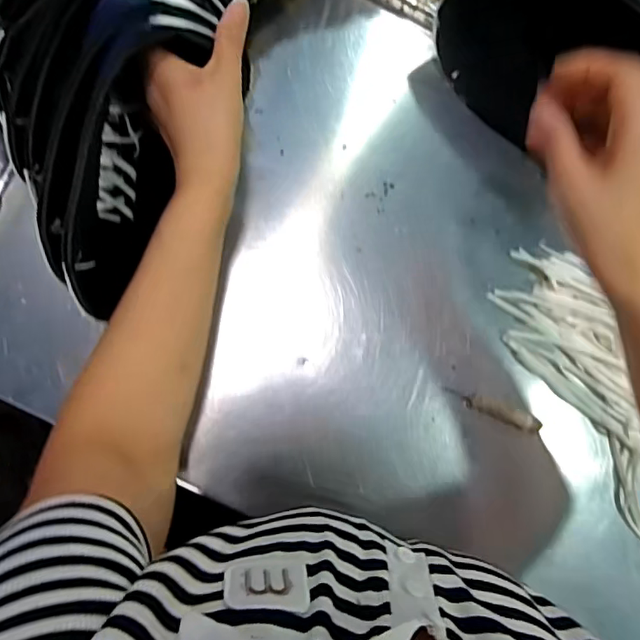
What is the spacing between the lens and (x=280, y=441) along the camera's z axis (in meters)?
0.466

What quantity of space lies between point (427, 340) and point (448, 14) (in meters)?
0.299

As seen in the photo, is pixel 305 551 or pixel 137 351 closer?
pixel 305 551

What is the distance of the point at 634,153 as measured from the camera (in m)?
0.286

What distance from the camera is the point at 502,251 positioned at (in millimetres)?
486

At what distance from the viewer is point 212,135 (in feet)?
1.149

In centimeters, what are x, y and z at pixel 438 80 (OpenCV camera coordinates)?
(11.8, -24.0, 50.6)

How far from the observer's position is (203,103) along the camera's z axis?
1.141ft

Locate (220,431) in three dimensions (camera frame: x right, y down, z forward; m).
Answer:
(-0.089, 0.099, 0.450)

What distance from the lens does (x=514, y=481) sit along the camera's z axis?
48.2cm

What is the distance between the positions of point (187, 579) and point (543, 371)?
0.369 m

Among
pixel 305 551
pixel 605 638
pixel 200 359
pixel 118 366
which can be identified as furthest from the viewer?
pixel 605 638

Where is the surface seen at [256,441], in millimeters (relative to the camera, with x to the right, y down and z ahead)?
(-58, 111, 459)

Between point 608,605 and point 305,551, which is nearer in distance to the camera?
point 305,551

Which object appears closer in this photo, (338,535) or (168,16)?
(338,535)

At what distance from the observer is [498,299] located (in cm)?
47.8

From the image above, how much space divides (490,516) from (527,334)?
0.175 m

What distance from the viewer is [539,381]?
0.473 meters

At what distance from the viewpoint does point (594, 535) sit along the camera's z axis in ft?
1.526

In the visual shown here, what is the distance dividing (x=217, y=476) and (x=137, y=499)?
127 millimetres

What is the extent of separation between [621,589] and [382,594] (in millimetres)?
323

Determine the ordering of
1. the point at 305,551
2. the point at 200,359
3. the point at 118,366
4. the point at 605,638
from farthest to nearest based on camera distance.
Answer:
the point at 605,638
the point at 200,359
the point at 118,366
the point at 305,551

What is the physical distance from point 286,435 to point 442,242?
23.5 cm
